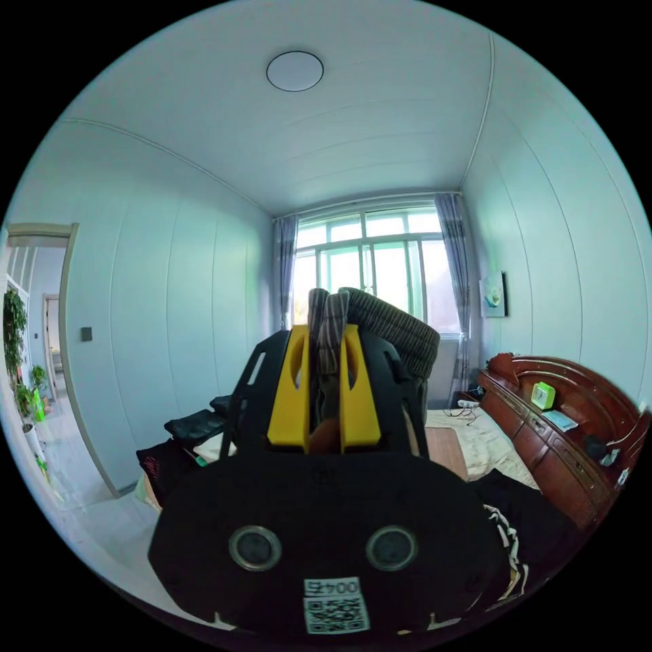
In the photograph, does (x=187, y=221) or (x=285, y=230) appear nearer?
(x=187, y=221)

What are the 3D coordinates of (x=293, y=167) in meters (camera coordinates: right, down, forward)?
(-0.456, -2.126, 1.934)

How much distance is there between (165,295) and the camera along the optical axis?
1.57 meters

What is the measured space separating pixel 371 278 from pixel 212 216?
2421 millimetres

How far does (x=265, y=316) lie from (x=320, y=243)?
1536 millimetres

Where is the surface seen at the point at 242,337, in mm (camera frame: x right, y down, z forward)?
(-1253, 105, 2629)

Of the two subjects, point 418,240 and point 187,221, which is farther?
point 418,240

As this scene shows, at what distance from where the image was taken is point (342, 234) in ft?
9.58

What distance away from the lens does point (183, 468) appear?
81.1cm

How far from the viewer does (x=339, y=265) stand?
296.7 cm

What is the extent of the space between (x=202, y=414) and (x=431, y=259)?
127.76 inches

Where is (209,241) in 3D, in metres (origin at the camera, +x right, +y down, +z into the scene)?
(-1.530, -1.143, 2.022)

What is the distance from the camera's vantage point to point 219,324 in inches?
88.63

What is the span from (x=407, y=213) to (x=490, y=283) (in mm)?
1609

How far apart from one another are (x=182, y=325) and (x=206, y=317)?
13.73 inches

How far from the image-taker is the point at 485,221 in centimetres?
158.9

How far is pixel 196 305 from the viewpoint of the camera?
6.366ft

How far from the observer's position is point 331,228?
2.99 m

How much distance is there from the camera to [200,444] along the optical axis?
0.99m

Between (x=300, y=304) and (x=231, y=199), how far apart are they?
6.678 ft
